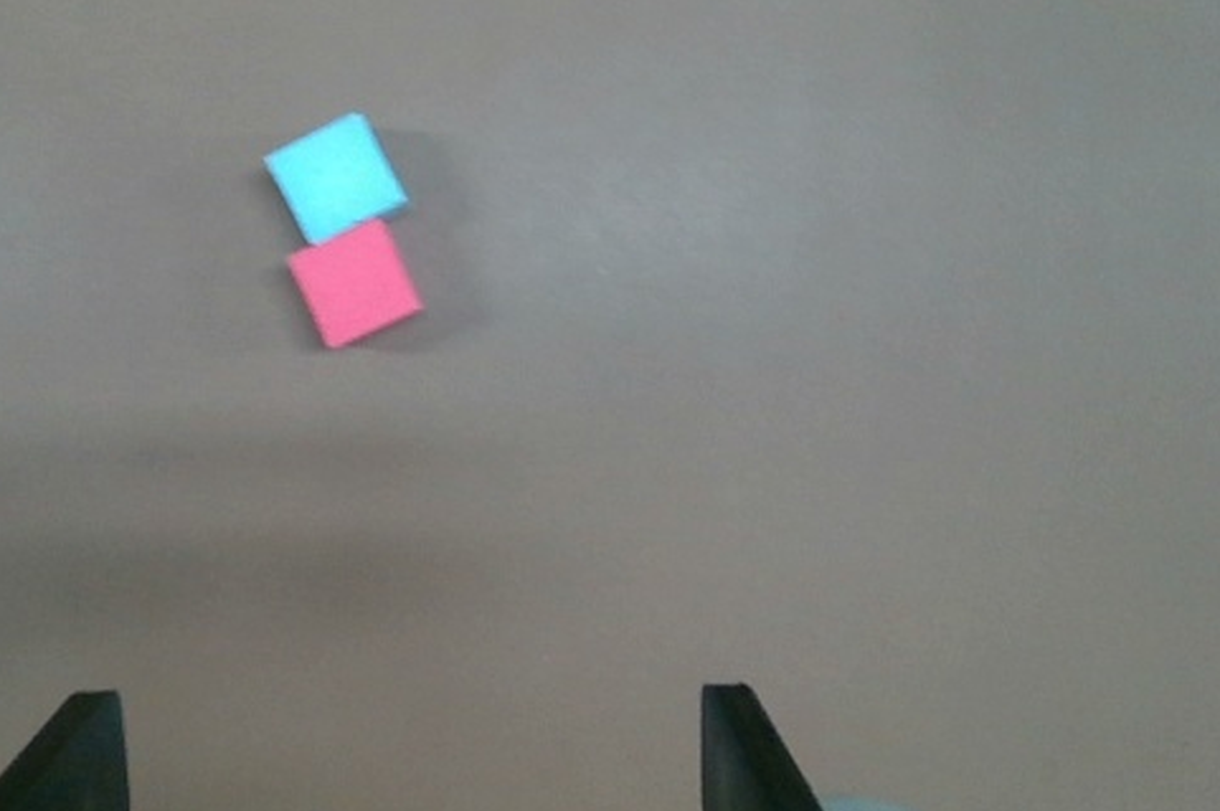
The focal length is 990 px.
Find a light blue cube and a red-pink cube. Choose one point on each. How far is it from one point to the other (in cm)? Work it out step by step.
Light blue cube: pixel (336, 176), depth ≈ 57.5 cm
Red-pink cube: pixel (353, 277), depth ≈ 57.8 cm
Gap across the image ≈ 6.0 cm
Depth gap = 57.8 − 57.5 = 0.3 cm
Total distance = √(gap across the image² + depth gap²) = √(6.0² + 0.3²) = 6.0 cm
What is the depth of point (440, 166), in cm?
63.1
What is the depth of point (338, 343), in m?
0.581
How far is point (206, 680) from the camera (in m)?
0.651
